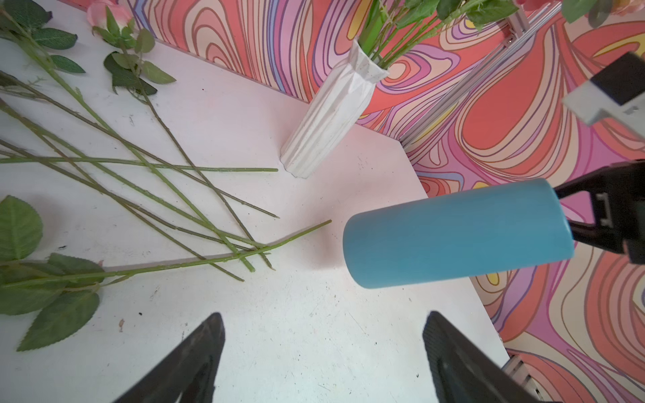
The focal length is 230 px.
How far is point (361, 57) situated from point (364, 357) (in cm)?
41.3

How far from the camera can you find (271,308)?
1.009 ft

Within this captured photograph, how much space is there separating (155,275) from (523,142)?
2.878ft

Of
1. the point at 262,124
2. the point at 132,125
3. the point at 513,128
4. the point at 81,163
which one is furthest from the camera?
the point at 513,128

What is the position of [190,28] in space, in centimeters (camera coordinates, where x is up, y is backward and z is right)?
(32.6, -46.1, -27.2)

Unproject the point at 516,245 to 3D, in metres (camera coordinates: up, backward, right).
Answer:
(-0.040, -0.202, 0.173)

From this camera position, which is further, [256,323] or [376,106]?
[376,106]

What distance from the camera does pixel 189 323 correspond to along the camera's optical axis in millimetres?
249

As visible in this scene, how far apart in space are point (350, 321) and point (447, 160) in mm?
667

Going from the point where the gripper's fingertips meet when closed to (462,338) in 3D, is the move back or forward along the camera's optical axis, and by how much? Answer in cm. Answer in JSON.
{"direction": "back", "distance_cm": 2.0}

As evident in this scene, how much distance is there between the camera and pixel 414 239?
0.815ft

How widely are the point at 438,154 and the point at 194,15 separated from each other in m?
0.803

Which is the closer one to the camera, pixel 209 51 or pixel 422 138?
pixel 209 51

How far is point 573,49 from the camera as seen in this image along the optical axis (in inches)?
22.70

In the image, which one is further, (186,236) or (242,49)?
(242,49)

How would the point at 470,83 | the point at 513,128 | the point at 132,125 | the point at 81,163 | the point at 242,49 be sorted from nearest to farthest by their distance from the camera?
the point at 81,163
the point at 132,125
the point at 242,49
the point at 513,128
the point at 470,83

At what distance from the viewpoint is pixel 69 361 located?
0.192m

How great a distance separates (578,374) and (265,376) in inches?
28.56

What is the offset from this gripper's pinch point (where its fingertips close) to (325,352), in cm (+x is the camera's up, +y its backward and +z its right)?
(-15.4, -22.3, 0.2)

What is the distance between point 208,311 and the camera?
26.4cm

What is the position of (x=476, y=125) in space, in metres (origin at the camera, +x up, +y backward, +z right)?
(0.222, -0.737, 0.500)

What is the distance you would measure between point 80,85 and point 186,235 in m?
0.248

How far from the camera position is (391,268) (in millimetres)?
264

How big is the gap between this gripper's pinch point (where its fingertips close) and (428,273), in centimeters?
19.3

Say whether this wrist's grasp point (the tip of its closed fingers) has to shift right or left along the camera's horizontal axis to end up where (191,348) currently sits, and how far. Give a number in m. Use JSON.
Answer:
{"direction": "left", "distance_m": 0.043}

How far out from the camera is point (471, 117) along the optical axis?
2.465ft

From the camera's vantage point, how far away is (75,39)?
0.987 ft
